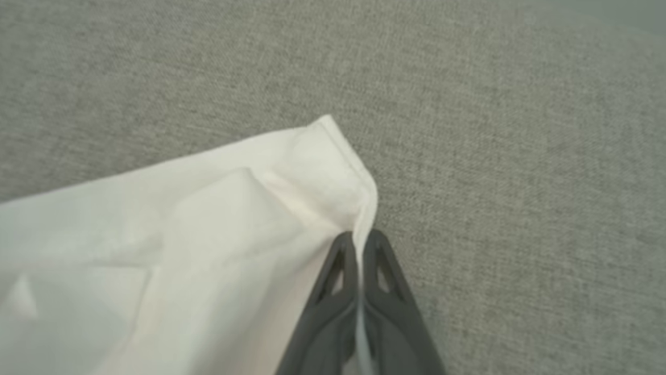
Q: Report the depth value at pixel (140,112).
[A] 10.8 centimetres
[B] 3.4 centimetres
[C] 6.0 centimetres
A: [A]
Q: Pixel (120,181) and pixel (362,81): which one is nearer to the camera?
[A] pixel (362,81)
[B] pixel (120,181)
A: [B]
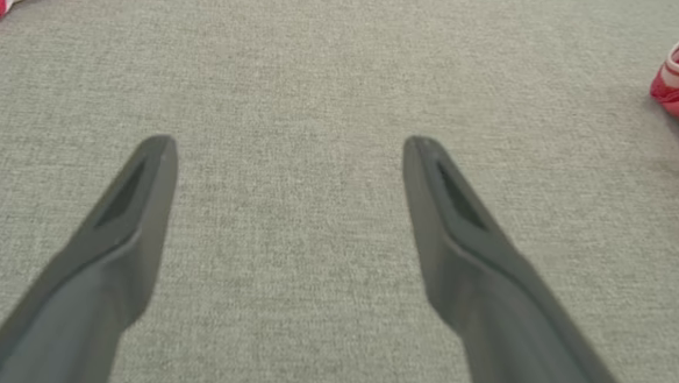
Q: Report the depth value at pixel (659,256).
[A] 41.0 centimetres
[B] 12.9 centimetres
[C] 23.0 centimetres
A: [C]
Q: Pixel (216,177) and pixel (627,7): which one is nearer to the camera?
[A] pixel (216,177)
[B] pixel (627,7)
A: [A]
